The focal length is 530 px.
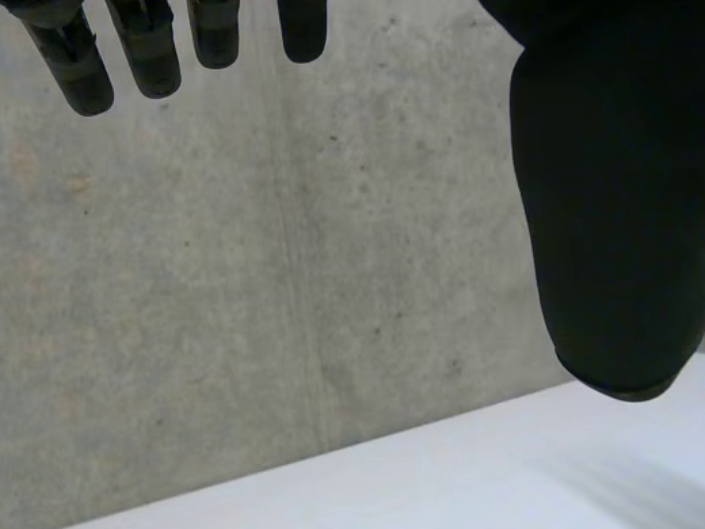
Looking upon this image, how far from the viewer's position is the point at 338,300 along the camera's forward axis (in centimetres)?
73.1

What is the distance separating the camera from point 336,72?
2.309 feet

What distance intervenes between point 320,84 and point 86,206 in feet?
1.090

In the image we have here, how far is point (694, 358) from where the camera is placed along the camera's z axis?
2.944ft

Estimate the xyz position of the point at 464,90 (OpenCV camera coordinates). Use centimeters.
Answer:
(16.0, -25.0, 77.0)

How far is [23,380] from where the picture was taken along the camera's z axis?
1.981ft

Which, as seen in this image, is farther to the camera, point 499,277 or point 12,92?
point 499,277

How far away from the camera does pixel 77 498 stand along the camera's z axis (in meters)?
0.633

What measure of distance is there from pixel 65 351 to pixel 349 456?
0.384 meters

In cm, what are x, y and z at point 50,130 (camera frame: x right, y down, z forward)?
(-34.9, -15.5, 59.3)

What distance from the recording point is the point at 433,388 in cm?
79.0

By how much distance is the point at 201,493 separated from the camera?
2.198 ft

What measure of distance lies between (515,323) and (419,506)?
0.344 metres

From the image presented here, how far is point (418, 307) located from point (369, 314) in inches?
2.98

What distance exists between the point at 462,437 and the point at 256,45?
22.96 inches

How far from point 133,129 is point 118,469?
421 millimetres

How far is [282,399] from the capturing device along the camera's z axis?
0.715m

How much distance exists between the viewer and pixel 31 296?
0.600 meters

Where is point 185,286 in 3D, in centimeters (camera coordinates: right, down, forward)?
(-21.1, 2.8, 66.0)
